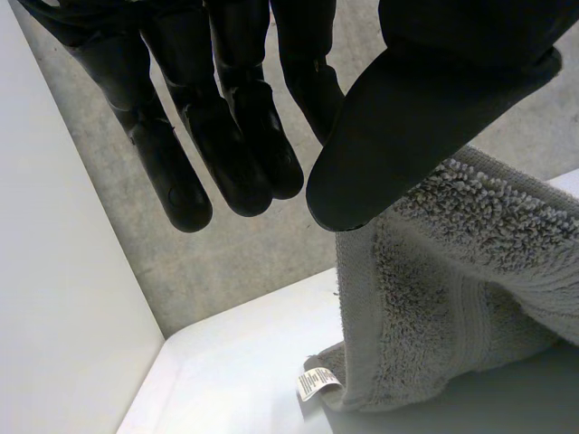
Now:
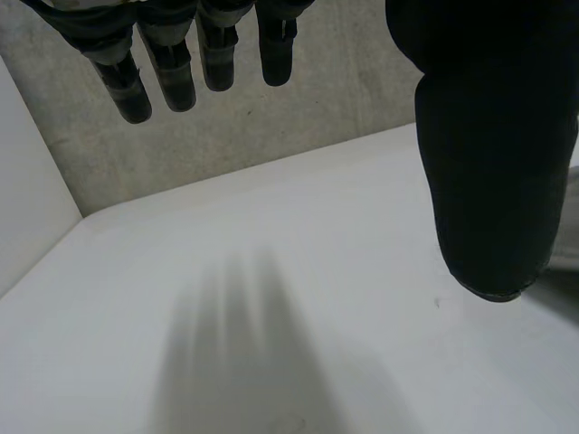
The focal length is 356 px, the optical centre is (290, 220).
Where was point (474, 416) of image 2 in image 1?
out of view
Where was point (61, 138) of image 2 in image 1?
[147, 268]
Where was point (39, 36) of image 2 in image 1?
[132, 188]
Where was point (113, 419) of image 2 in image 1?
out of view
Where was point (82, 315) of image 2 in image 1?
out of view
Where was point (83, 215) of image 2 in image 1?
[165, 337]
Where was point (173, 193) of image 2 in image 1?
[245, 309]
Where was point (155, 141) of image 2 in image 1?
[226, 261]
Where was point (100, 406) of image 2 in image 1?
out of view
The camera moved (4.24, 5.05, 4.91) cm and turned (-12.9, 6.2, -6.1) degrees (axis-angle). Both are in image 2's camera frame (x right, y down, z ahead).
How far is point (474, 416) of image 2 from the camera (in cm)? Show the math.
Match in image 1: out of view, so can't triangulate
Depth by eye ≈ 16.3 cm
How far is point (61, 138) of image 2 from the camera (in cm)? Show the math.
Match in image 1: (147, 268)
Lens distortion: small
Corrected for the turn = (147, 268) rotated by (12.9, -6.2, 6.1) degrees = (100, 170)
Disparity in x = 100 − 61 = 39 px
Pixels from centre = 100 − 290 = -190 px
Depth = (focal length × move right − pixels from centre × move ahead) / disparity = (356 × 4.24 − (-190) × 4.91) / 39 = (1509.44 − (-932.9)) / 39 = 2442.34 / 39 = 62.6 cm
